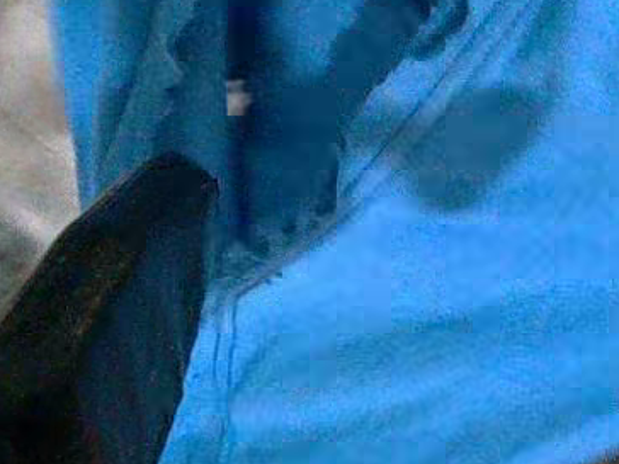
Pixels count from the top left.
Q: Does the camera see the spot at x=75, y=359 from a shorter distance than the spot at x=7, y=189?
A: yep
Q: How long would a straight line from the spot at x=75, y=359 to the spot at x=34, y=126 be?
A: about 87.9 cm
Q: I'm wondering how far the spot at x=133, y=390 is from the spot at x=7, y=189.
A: about 82.8 cm
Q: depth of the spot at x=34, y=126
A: about 87.6 cm
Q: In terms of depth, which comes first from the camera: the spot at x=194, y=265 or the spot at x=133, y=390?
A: the spot at x=133, y=390
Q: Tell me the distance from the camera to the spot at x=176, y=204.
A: about 9.1 cm
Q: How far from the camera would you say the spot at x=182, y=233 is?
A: about 9.1 cm
